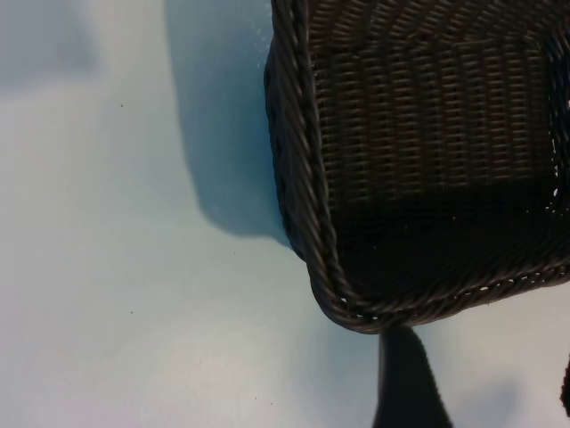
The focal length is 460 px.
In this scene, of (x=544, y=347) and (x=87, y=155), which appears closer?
(x=87, y=155)

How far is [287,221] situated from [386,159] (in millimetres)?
53

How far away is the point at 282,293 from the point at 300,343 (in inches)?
0.99

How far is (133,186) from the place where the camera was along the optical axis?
0.566 feet

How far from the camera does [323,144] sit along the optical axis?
19.3 centimetres

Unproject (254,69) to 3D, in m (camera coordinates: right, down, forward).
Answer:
(-0.015, -0.055, 0.190)

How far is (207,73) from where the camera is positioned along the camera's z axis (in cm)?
18.2

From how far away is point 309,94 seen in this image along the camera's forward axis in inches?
5.76

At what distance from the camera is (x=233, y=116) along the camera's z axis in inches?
7.38

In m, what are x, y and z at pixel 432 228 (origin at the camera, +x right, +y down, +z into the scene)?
(0.064, 0.012, 0.210)

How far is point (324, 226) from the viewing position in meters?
0.15

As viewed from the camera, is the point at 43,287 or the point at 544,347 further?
the point at 544,347

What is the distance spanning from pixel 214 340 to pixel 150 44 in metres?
0.12

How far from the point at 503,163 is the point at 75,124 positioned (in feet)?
0.62

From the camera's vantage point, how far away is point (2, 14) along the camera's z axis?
15.2cm

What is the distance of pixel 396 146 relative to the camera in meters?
0.20

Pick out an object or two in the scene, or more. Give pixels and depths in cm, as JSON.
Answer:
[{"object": "basket", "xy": [314, 187], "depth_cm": 14.9}]

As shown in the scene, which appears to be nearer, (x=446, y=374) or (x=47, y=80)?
(x=47, y=80)
